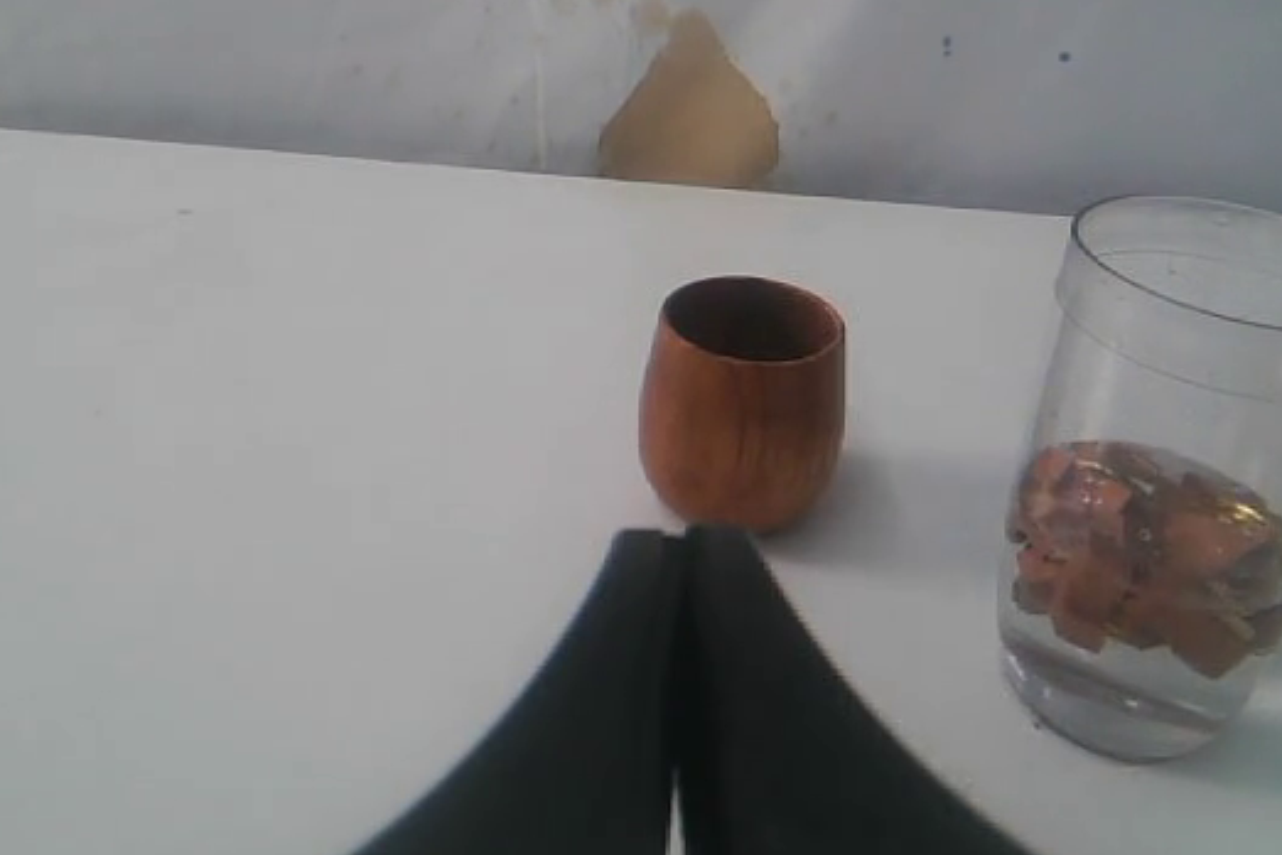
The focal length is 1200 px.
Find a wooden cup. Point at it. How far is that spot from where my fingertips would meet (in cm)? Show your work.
Where the fingertips would meet: at (679, 595), depth ≈ 12.0 cm
Wooden cup: at (745, 377), depth ≈ 39.6 cm
Forward = object depth − fingertip depth = 39.6 − 12.0 = 27.6 cm
Right of the fingertips ≈ 2.5 cm
Down from the fingertips ≈ 0.2 cm
Straight-line distance = √(forward² + right² + down²) = √(27.6² + 2.5² + 0.2²) = 27.7 cm
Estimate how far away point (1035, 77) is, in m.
0.742
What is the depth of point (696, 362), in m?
0.401
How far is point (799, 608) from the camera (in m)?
0.403
